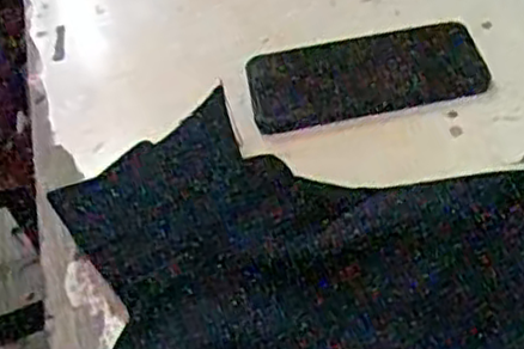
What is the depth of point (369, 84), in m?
0.580
